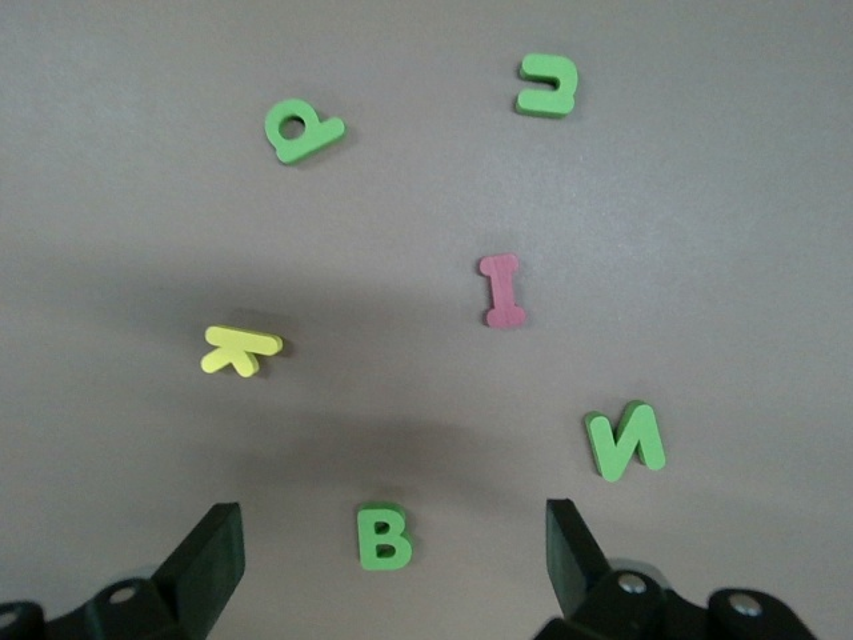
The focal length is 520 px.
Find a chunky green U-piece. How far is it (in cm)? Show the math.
Location: (555, 70)
Edge pixels: (544, 117), (551, 55)
Size in the image = √((551 - 544)² + (117 - 55)²) = 62 px
Physical size ≈ 2.6 cm
Depth = focal length · physical size / size in the image = 520 · 2.6 / 62 = 21.8 cm
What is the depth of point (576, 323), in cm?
23.6
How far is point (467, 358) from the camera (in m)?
0.239
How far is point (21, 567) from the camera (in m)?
0.257
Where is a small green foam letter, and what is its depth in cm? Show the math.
Location: (637, 434)
Edge pixels: (593, 449), (659, 432)
Size in the image = √((659 - 593)² + (449 - 432)²) = 68 px
Physical size ≈ 3.0 cm
Depth = focal length · physical size / size in the image = 520 · 3.0 / 68 = 22.9 cm
